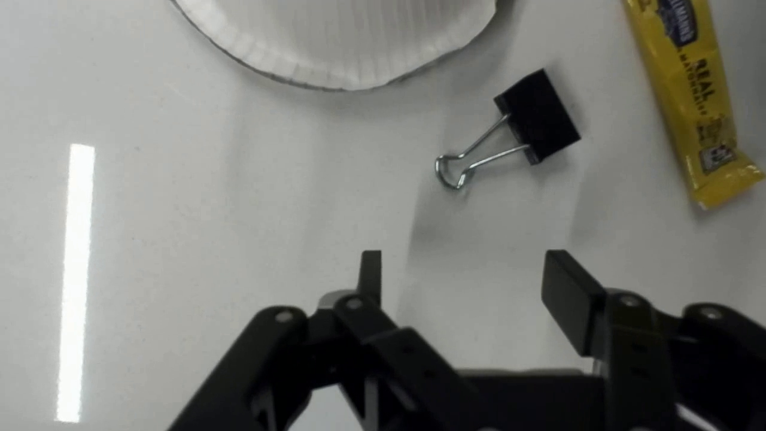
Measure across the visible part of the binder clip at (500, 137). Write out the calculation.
Physical span ~ 5.7 cm
Edges: (437, 175), (562, 102)
Apparent span = sqrt((562 - 437)**2 + (175 - 102)**2) = 145 px
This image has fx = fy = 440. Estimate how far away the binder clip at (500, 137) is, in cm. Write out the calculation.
Depth = focal length * physical span / apparent span = 440 * 5.7 / 145 = 17.3 cm
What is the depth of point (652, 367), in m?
0.088
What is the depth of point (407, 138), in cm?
18.5
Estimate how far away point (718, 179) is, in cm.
18.9
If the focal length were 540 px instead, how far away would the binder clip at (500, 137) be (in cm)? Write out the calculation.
Depth = focal length * physical span / apparent span = 540 * 5.7 / 145 = 21.2 cm
